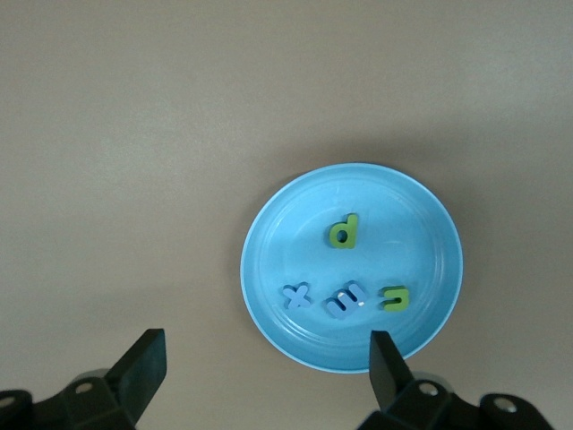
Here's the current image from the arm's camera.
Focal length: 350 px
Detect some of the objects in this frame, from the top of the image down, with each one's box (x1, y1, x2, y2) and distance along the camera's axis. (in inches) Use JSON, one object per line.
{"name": "blue plate", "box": [241, 163, 463, 373], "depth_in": 13.1}
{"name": "green letter d", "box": [329, 214, 358, 249], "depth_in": 12.9}
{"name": "blue letter x", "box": [283, 283, 311, 309], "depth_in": 13.1}

